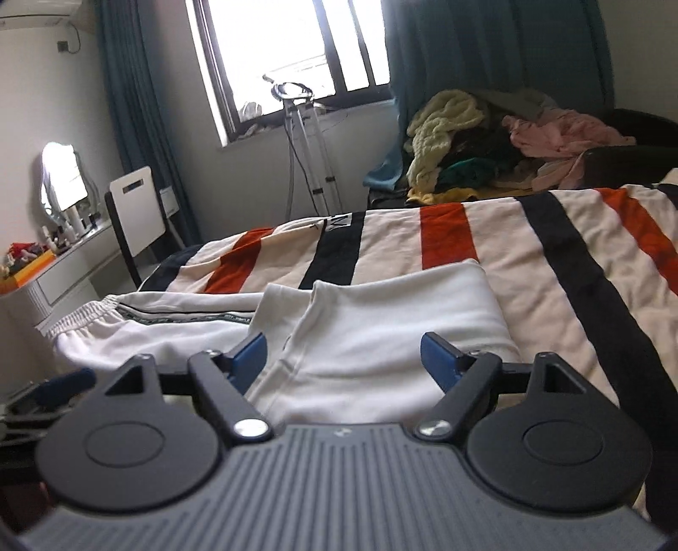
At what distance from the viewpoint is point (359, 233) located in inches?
24.92

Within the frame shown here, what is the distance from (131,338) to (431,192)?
1.203 meters

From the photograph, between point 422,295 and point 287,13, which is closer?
point 422,295

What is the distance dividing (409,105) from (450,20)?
0.553 metres

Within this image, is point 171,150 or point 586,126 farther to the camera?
point 171,150

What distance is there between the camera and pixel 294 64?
1640mm

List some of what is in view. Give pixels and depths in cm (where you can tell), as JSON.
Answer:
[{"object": "white chair", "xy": [136, 216], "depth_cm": 128.5}, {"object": "mirror", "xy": [64, 178]}]

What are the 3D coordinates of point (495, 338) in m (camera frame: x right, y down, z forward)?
(0.136, 0.065, 0.265)

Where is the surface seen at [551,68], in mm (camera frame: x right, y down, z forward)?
(1122, -1092, 1206)

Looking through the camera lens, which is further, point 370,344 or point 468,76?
point 468,76

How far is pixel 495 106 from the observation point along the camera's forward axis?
124.4cm

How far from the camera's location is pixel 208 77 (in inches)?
63.70

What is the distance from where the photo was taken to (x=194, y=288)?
0.583 metres

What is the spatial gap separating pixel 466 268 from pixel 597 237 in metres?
0.283

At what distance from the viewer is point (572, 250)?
415mm

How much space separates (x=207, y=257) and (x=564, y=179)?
1213 mm

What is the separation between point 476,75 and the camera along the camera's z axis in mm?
1338

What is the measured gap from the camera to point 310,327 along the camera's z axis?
14.73 inches
